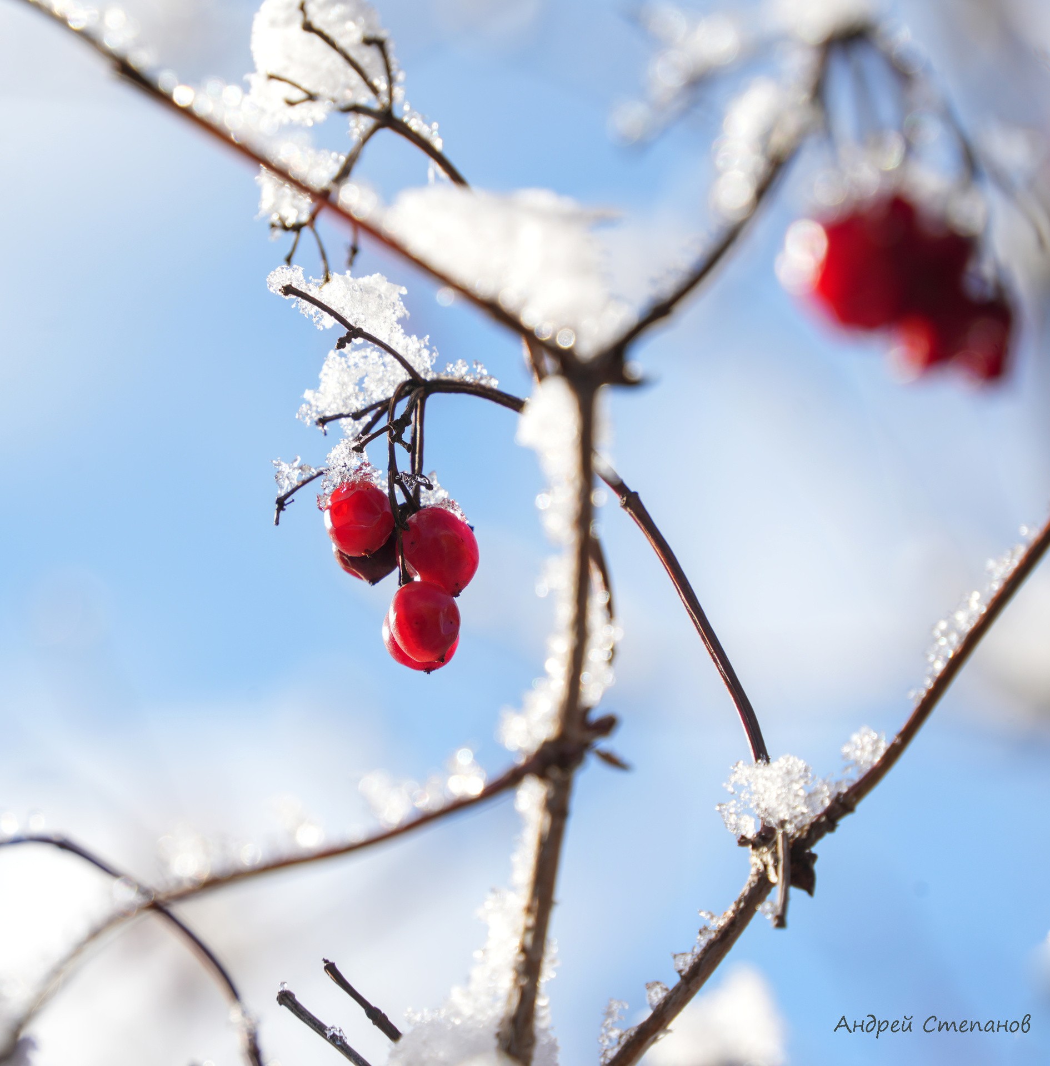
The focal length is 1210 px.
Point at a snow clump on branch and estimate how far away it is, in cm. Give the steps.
Position in the image: (517, 257)
Endpoints: (400, 195), (632, 319)
Size in the image = sqrt((632 - 400)^2 + (319 - 195)^2) = 263 px
True size ≈ 2.9 cm
Distance from the camera = focal length * true size / size in the image = 1210 * 2.9 / 263 = 13.3 cm
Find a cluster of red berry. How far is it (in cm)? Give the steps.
Position in the image: (910, 289)
Endpoints: (825, 223), (1004, 364)
Size in the image = sqrt((1004 - 825)^2 + (364 - 223)^2) = 228 px
True size ≈ 2.6 cm
Distance from the camera = focal length * true size / size in the image = 1210 * 2.6 / 228 = 13.8 cm
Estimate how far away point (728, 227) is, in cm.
11.4
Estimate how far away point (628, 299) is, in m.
0.127
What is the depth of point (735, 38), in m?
0.129
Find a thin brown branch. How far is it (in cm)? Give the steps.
Position in the image: (558, 781)
Endpoints: (520, 1059), (590, 387)
Size in the image = sqrt((590 - 520)^2 + (1059 - 387)^2) = 676 px
True size ≈ 7.4 cm
Distance from the camera = focal length * true size / size in the image = 1210 * 7.4 / 676 = 13.2 cm
